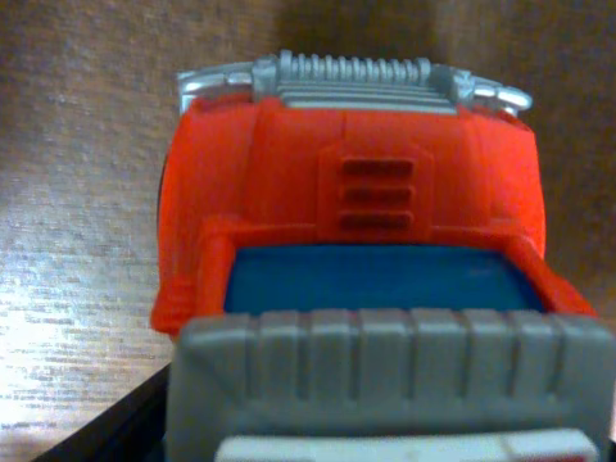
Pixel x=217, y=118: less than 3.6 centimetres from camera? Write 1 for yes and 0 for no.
0
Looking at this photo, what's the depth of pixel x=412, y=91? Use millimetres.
Depth: 73 millimetres.
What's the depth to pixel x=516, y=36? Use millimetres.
Its depth is about 86 millimetres.
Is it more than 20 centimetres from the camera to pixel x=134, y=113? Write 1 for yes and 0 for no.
0
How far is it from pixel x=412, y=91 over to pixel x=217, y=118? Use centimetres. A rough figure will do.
I get 3 centimetres.
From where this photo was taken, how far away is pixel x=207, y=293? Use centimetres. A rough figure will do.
The camera is 6 centimetres from pixel x=207, y=293.
